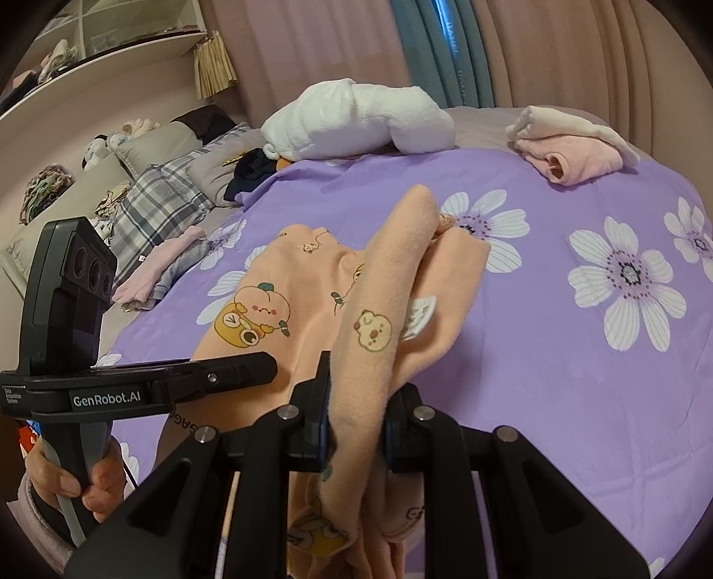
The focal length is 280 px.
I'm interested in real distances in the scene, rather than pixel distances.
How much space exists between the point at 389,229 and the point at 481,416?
0.19 metres

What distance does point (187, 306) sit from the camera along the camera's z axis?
1.524ft

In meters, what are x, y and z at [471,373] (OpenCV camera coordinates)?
(0.111, 0.079, 0.241)

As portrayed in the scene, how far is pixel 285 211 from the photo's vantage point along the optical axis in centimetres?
61.2

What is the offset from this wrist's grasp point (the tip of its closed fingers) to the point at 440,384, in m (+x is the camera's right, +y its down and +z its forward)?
(0.078, 0.052, 0.112)

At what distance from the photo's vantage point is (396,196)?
537mm

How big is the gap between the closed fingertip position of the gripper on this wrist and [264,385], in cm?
6.2

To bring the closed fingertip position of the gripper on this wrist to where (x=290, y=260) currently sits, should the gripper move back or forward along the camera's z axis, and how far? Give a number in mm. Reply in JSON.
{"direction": "forward", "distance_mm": 68}

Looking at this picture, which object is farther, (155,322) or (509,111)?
(509,111)

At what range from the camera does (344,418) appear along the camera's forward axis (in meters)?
0.08

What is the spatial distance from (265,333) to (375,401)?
104 mm

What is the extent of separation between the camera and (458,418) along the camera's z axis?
0.21 m

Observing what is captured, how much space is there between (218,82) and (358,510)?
186.8 cm

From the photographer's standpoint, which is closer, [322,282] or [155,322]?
[322,282]

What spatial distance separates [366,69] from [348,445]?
1.49 metres

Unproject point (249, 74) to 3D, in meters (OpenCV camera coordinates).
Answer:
(-0.642, -1.298, 1.150)

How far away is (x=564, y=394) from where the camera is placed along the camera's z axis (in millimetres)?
187

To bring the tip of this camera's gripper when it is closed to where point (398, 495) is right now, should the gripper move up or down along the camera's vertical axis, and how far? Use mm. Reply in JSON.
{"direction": "down", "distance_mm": 43}

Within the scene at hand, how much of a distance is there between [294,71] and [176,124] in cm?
70.7

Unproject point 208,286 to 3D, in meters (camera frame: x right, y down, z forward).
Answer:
(-0.304, -0.011, 0.502)

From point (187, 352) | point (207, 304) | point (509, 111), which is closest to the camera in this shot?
point (187, 352)

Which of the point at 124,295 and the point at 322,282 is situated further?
the point at 124,295

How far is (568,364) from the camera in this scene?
206mm

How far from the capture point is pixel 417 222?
0.11 metres

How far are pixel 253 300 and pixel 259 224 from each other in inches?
19.12

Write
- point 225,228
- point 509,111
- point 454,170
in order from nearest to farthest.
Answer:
point 454,170 < point 225,228 < point 509,111

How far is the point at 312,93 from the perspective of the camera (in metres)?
0.54
